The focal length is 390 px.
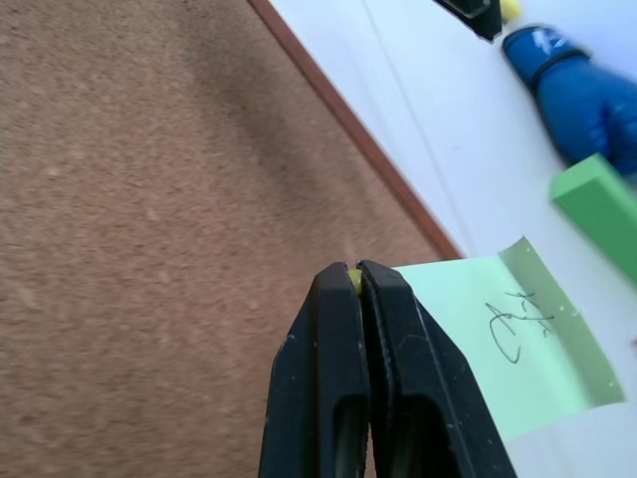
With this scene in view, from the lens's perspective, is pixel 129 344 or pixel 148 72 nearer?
pixel 129 344

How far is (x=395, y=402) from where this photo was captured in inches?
2.37

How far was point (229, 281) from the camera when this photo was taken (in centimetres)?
15.6

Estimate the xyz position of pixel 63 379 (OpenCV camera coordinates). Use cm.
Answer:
(-7.2, 4.1, 11.2)

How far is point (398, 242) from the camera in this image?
227 millimetres

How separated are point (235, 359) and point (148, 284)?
41mm

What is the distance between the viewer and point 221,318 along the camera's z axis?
0.147m

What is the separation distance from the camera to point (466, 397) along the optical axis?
0.061 metres

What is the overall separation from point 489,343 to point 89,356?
12.1 centimetres

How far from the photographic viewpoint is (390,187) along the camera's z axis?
24.7cm

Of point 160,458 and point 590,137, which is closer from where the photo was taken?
point 160,458

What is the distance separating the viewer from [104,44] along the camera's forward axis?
0.174 meters

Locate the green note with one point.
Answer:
(498, 339)

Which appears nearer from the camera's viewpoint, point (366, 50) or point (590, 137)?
point (366, 50)

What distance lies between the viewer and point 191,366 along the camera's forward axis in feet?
0.438

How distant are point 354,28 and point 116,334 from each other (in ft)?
1.051

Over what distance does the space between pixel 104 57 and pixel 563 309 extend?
223 mm

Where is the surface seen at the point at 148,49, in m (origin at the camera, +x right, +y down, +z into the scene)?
(-0.079, -0.092, 0.188)
